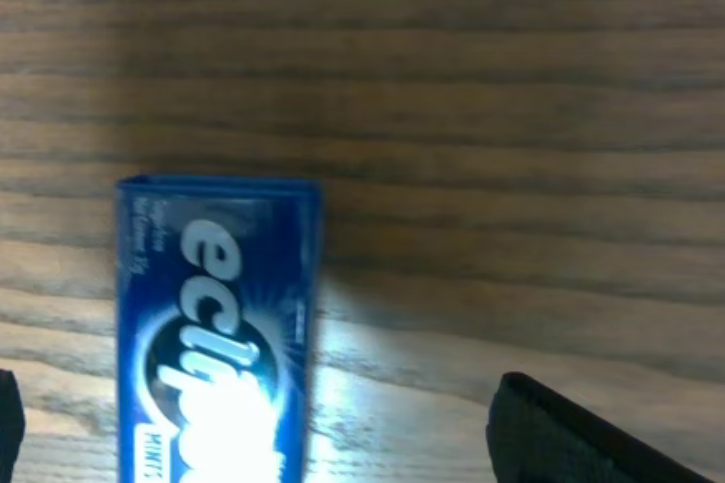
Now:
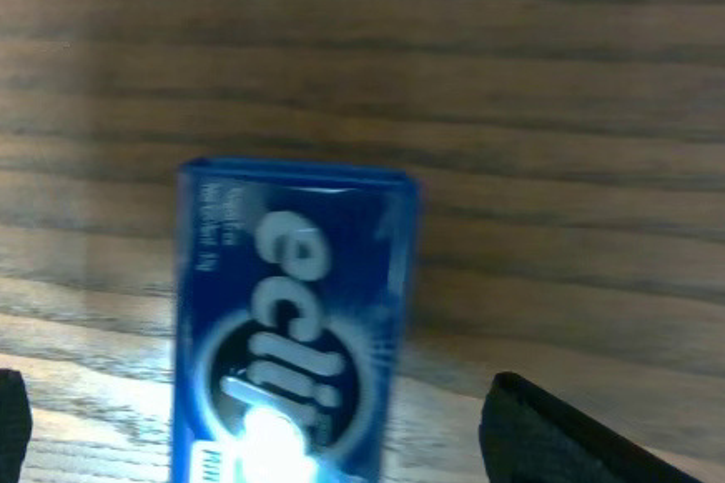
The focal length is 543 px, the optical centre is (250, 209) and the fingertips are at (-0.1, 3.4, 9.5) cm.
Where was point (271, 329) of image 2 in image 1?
[197, 323]
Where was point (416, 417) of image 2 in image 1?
[346, 404]
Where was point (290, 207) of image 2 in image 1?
[207, 216]
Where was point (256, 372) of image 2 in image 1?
[187, 361]
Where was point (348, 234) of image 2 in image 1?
[256, 238]
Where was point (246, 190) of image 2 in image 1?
[170, 202]
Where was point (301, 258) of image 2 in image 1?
[219, 260]
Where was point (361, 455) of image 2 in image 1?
[281, 434]
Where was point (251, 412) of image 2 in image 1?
[184, 397]
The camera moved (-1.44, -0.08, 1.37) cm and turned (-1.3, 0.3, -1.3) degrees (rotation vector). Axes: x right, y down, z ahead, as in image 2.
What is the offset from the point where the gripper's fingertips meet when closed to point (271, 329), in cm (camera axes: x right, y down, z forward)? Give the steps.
Match in image 1: (197, 323)
Lens distortion: small
With the camera's turn undone = (197, 323) rotated by (1.3, -0.3, 1.3) degrees = (192, 309)
Parallax in x = 192 - 271 = -79 px
Pixels from centre = 192 - 250 = -58 px
Depth = (focal length * move right - pixels from centre * move ahead) / parallax = (543 * (-1.44) - (-58) * 1.37) / (-79) = (-781.92 - (-79.46)) / (-79) = -702.46 / (-79) = 8.9 cm
Right of the camera = (x - centre x) * depth / focal length = (271 - 250) * 8.9 / 543 = 0.3 cm
Down from the camera = (y - centre y) * depth / focal length = (329 - 209) * 8.9 / 543 = 2.0 cm
From the fingertips = (right, down, depth) - fingertips = (0.3, 2.0, 8.9) - (-0.1, 3.4, 9.5) = (0.4, -1.4, -0.6) cm
Is that point where the fingertips would close? maybe
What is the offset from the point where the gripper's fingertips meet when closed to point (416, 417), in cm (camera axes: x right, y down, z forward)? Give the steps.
Match in image 1: (346, 404)
Lens distortion: small
With the camera's turn undone = (346, 404) rotated by (1.3, -0.3, 1.3) degrees = (338, 392)
Parallax in x = 338 - 416 = -78 px
Pixels from centre = 338 - 250 = 88 px
Depth = (focal length * move right - pixels from centre * move ahead) / parallax = (543 * (-1.44) - 88 * 1.37) / (-78) = (-781.92 - 120.56) / (-78) = -902.48 / (-78) = 11.6 cm
Right of the camera = (x - centre x) * depth / focal length = (416 - 250) * 11.6 / 543 = 3.5 cm
Down from the camera = (y - centre y) * depth / focal length = (417 - 209) * 11.6 / 543 = 4.4 cm
From the fingertips = (right, down, depth) - fingertips = (3.5, 4.4, 11.6) - (-0.1, 3.4, 9.5) = (3.6, 1.0, 2.1) cm
Is that point where the fingertips would close? no
